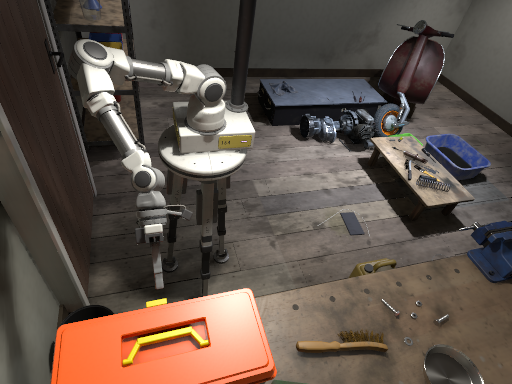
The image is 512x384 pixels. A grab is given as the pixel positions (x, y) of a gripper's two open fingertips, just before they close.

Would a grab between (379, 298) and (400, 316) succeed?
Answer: Yes

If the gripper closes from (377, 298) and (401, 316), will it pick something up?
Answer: Yes

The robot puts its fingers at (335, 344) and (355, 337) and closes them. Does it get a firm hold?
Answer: No

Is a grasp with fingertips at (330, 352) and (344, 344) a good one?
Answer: No

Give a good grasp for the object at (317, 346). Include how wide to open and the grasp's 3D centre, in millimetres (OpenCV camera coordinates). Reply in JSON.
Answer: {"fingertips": [[336, 329], [342, 355]], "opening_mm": 69, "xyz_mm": [225, 404, 892]}

